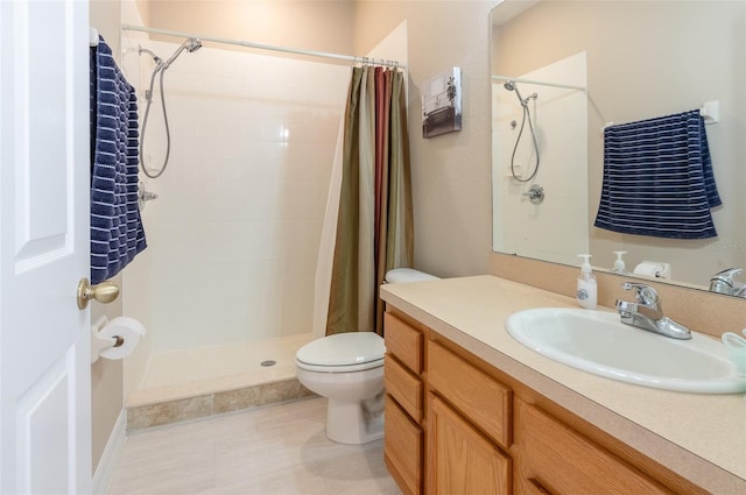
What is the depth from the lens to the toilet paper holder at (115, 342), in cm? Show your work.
Edges: (91, 333), (145, 333)
True size across the line of sight: about 19.1 cm
Size in the image = 145 - 91 = 54 px
Focal length: about 390 px
Distance from the camera = focal length * true size / size in the image = 390 * 19.1 / 54 = 137.9 cm
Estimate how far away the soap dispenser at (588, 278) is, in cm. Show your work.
Edges: (587, 253), (587, 309)
True size across the line of sight: about 16.3 cm
Size in the image = 309 - 253 = 56 px
Distance from the camera = focal length * true size / size in the image = 390 * 16.3 / 56 = 113.5 cm
